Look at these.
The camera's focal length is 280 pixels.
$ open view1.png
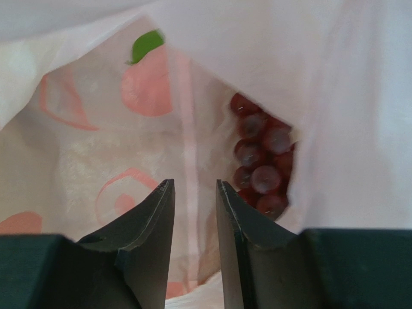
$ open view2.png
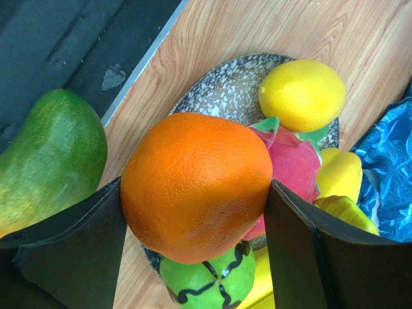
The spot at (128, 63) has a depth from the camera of 0.214 m.
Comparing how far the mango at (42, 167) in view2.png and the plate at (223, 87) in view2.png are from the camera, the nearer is the mango.
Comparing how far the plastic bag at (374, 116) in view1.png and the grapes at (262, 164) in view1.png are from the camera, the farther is the plastic bag.
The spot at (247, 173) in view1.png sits 0.220 m from the camera.
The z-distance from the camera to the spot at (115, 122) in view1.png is 0.217 m.
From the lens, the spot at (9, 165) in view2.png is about 0.155 m away.
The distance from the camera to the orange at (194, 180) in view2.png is 0.114 m.
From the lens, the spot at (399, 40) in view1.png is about 0.244 m away.
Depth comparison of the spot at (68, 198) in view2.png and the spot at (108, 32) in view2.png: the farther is the spot at (108, 32) in view2.png.
